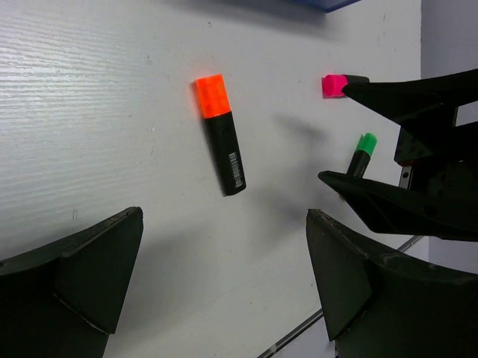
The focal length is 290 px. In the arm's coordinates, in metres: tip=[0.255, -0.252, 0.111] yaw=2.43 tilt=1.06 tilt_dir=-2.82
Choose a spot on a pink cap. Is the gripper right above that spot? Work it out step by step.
Pink cap: at (334, 85)
Going straight down, the gripper lands at: (139, 199)
Error right in the picture ≈ 0.236 m
Error up in the picture ≈ 0.127 m
Picture right, in the arm's axes = (cos(yaw), sin(yaw)) = (cos(2.43), sin(2.43)) = (-0.757, 0.653)
Picture up, in the arm's axes = (-sin(yaw), cos(yaw)) = (-0.653, -0.757)
Move = error right × picture right + error up × picture up = 0.236 × (-0.757, 0.653) + 0.127 × (-0.653, -0.757) = (-0.262, 0.058) m
Target = tip + move = (0.255, -0.252) + (-0.262, 0.058) = (-0.007, -0.194) m
Length of the move = √((-0.262)² + 0.058²) = 0.268 m
Lined up (within 0.02 m)? 0.268 ≥ 0.02, so no
